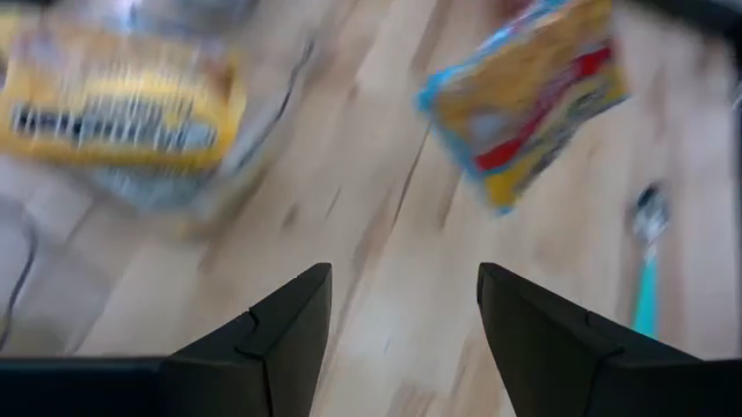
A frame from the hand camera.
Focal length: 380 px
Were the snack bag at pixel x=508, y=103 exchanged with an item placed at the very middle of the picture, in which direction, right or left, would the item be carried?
Right
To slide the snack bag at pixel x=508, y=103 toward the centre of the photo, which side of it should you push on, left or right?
Right
